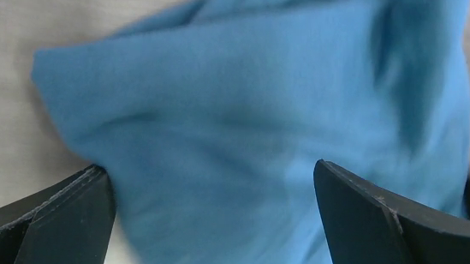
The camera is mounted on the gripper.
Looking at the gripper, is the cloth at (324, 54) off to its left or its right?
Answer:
right
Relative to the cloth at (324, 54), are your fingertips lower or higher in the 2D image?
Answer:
lower
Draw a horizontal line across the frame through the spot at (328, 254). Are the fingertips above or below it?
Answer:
above
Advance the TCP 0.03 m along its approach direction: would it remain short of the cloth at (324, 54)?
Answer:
yes
